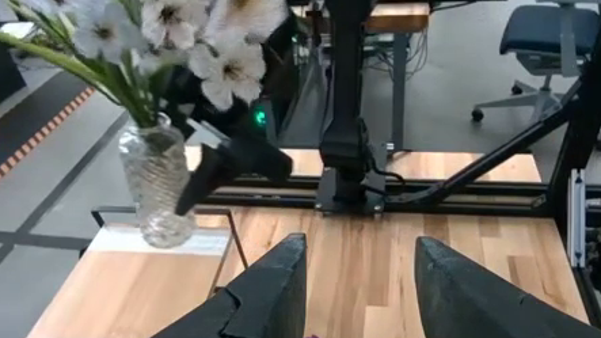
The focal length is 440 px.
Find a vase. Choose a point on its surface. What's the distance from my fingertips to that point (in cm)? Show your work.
Where the fingertips would meet: pixel (367, 259), depth: about 11.0 cm
Vase: pixel (151, 145), depth: about 37.3 cm
Forward = object depth - fingertip depth = 37.3 - 11.0 = 26.3 cm
Right of the fingertips: about -16.0 cm
Down from the fingertips: about -5.0 cm
Total distance = sqrt(forward^2 + right^2 + down^2) = sqrt(26.3^2 + (-16.0)^2 + (-5.0)^2) = 31.2 cm
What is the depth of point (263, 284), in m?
0.08
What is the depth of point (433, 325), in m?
0.09
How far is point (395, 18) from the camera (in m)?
1.60
